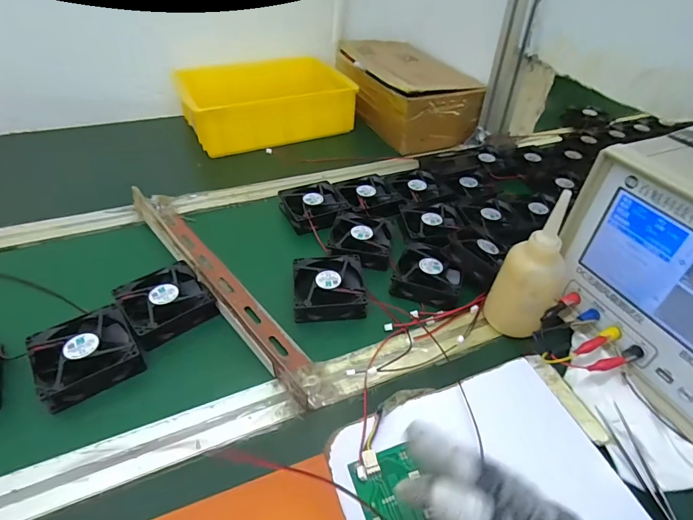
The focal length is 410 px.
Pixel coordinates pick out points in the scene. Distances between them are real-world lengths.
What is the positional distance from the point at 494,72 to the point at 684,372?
53.4cm

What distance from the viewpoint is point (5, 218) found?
794 mm

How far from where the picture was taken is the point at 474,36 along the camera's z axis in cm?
91.4

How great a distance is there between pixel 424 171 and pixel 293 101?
26.0 centimetres

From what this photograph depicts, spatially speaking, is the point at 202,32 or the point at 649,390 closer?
the point at 649,390

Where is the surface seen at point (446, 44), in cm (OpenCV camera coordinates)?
(23.7, -50.8, 96.2)

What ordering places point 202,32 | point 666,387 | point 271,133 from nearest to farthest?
point 666,387 < point 271,133 < point 202,32

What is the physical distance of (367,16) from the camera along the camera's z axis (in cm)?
102.2

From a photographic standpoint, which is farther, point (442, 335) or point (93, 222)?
point (93, 222)

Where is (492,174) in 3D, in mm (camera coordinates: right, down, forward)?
(240, -140, 665)

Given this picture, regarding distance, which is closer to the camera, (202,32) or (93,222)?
(93,222)

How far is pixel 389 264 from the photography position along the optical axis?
521 mm

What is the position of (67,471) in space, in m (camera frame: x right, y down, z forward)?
(-0.213, 0.162, 0.329)

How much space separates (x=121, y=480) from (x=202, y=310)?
168 millimetres

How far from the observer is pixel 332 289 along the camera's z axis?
17.95 inches

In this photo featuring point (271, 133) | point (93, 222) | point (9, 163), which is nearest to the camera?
point (93, 222)

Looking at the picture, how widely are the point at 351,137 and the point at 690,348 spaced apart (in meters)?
0.62

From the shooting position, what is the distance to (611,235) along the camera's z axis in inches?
14.53

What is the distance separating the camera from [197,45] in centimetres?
101.3

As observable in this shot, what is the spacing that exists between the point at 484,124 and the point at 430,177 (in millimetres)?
182

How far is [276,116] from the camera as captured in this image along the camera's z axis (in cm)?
71.1

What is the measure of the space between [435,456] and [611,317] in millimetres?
298

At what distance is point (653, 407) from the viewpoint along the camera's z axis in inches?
14.10
